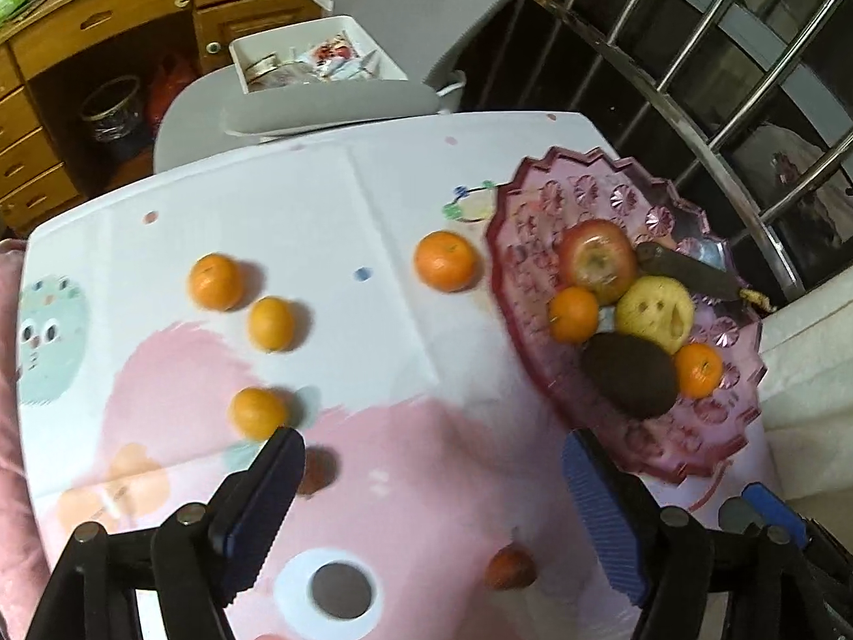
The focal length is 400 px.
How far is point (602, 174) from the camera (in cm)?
31.5
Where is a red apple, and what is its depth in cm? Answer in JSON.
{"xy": [599, 259], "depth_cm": 27.5}
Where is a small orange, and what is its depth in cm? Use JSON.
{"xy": [443, 259], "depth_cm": 27.8}
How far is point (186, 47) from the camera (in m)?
0.853
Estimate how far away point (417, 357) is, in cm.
27.9
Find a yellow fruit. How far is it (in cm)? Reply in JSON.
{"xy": [273, 326], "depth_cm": 24.2}
